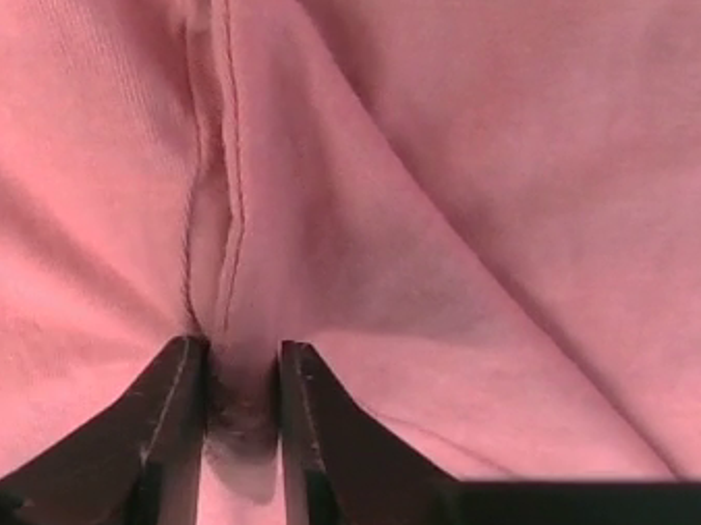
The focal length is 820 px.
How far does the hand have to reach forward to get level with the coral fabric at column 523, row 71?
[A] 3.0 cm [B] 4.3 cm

A

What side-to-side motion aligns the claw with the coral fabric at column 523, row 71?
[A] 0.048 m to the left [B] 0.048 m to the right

B

